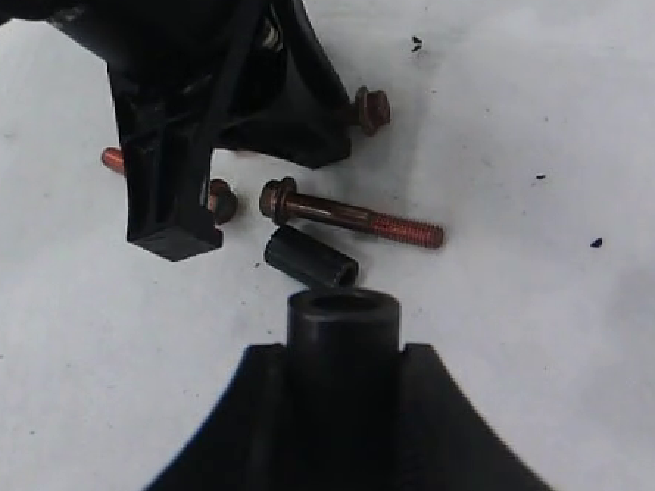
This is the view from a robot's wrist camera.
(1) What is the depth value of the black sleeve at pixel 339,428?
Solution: 108 millimeters
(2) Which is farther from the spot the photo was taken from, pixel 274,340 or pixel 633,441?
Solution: pixel 274,340
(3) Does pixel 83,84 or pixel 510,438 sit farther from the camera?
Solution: pixel 83,84
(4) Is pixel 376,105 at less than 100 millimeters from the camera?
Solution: no
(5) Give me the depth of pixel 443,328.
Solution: 268 millimeters
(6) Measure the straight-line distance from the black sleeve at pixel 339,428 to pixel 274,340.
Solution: 182 millimeters
